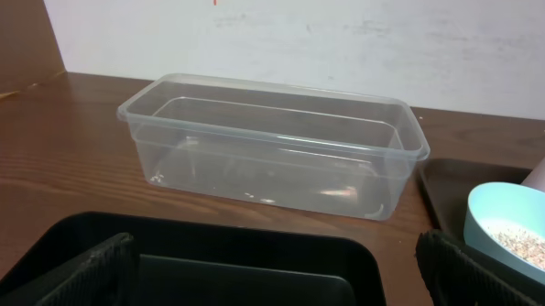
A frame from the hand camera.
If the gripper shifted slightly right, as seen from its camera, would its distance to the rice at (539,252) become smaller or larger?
Smaller.

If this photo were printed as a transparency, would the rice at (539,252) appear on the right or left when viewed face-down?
Left.

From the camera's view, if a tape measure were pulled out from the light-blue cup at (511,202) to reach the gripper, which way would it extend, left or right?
Left.

